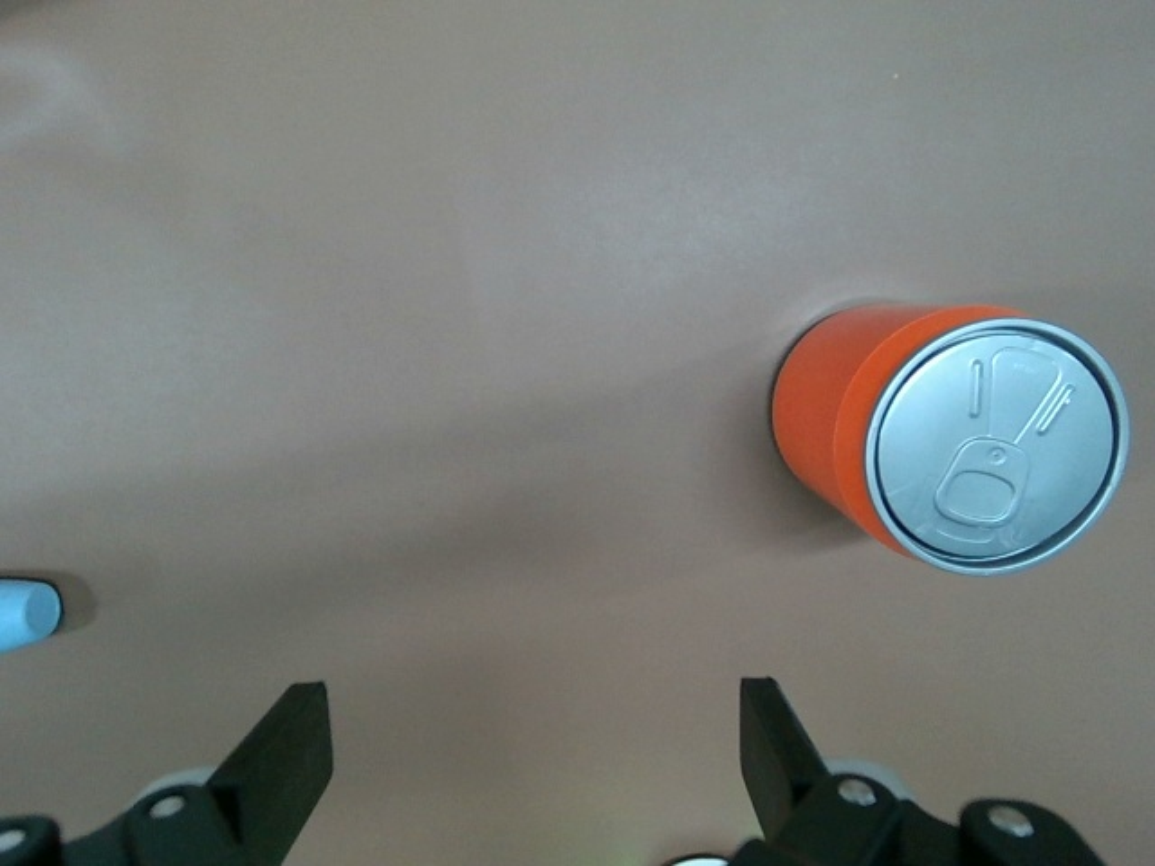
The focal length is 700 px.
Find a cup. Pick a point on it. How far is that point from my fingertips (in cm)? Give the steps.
Where the fingertips would meet: pixel (535, 690), depth ≈ 16.4 cm
Cup: pixel (27, 614), depth ≈ 63.5 cm
Ahead = object depth - fingertip depth = 63.5 - 16.4 = 47.1 cm
Right of the fingertips ≈ -49.8 cm
Down from the fingertips ≈ 10.4 cm
Distance = sqrt(ahead^2 + right^2 + down^2) = sqrt(47.1^2 + (-49.8)^2 + 10.4^2) = 69.3 cm
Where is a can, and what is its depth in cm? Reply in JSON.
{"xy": [957, 444], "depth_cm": 43.4}
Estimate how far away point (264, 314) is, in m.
0.630
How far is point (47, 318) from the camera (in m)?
0.634
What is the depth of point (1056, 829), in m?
0.094
